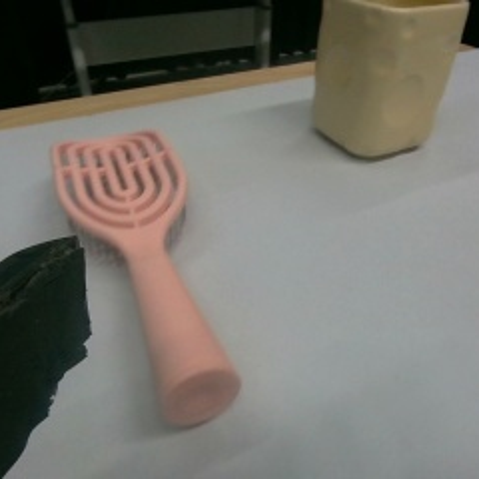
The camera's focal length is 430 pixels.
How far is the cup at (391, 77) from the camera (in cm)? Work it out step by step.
Actual span: about 9.6 cm
Opposite edges: (316, 71), (446, 82)
Span in the image = sqrt((446 - 316)^2 + (82 - 71)^2) = 130 px
Distance from the camera = focal length * actual span / span in the image = 430 * 9.6 / 130 = 31.8 cm
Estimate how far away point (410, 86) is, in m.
0.30
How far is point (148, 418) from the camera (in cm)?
17.4
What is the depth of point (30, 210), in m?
0.28
